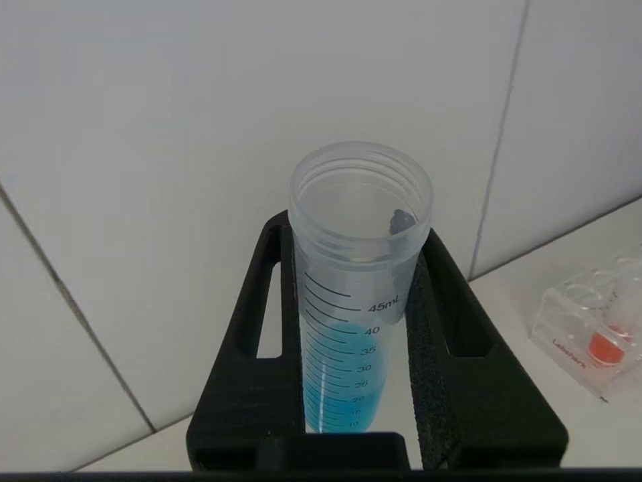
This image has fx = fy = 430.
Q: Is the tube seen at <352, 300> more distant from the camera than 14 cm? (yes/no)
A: No
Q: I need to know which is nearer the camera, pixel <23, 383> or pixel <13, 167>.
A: Pixel <13, 167>
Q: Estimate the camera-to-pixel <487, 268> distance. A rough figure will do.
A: 56 cm
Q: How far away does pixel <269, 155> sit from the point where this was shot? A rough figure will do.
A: 32 cm
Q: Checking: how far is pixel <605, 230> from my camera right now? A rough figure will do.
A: 60 cm
